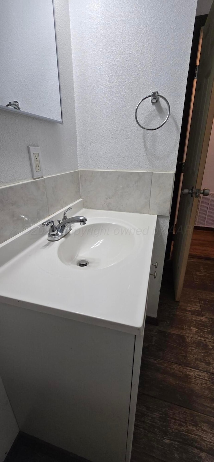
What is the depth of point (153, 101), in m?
0.92
